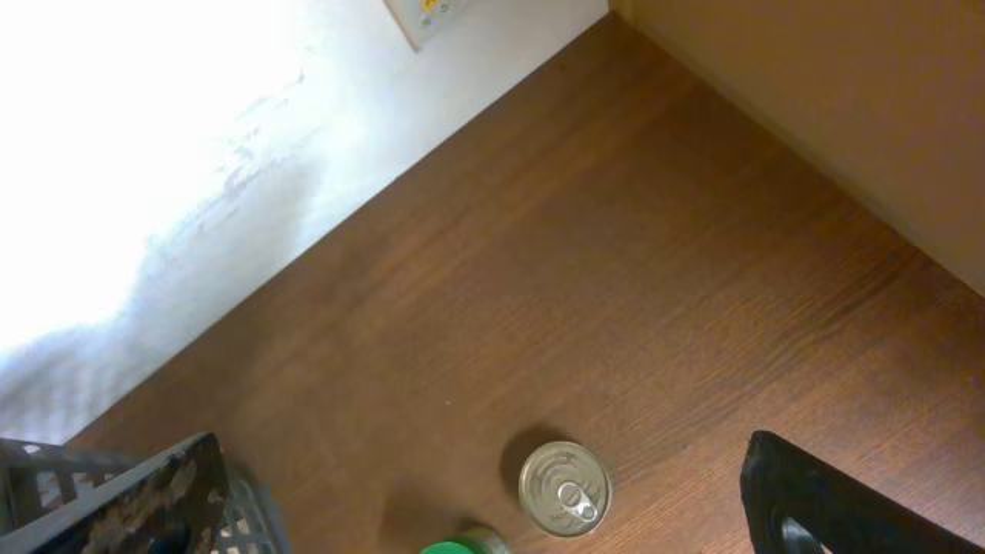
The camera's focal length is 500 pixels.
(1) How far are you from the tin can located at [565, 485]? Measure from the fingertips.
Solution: 35.2 centimetres.
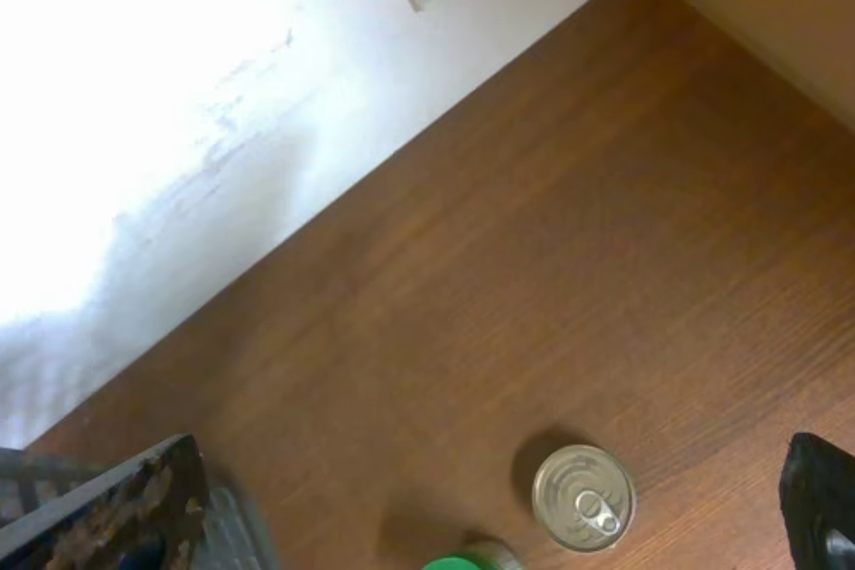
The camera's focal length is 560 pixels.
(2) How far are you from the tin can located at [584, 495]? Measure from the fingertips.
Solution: 35.3 centimetres.
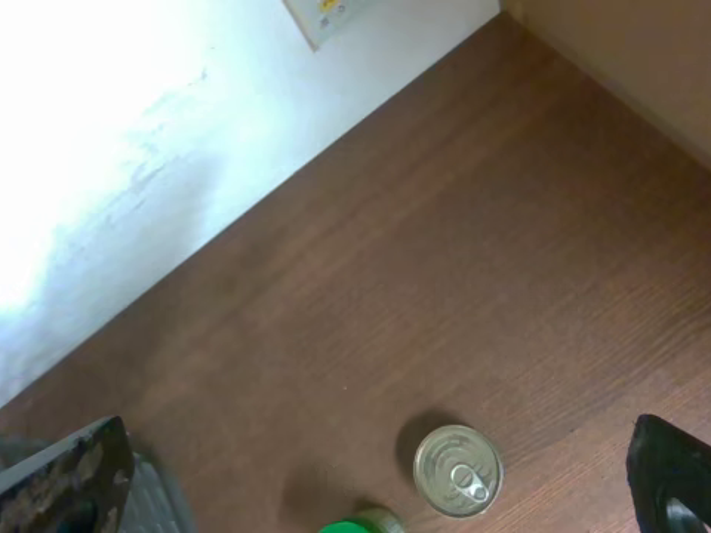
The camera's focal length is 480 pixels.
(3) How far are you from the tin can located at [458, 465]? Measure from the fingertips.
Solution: 35.2 centimetres.
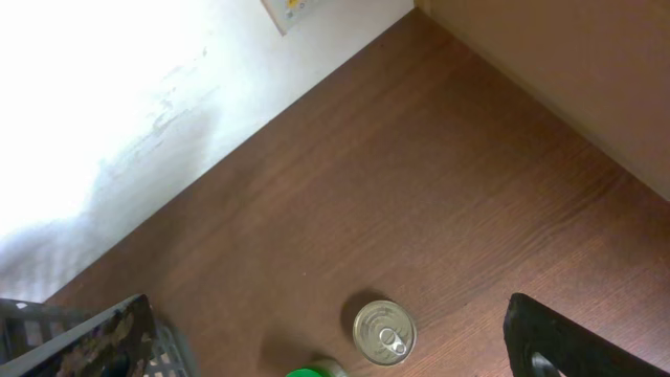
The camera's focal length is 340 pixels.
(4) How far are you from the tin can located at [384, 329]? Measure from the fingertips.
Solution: 35.2 centimetres.
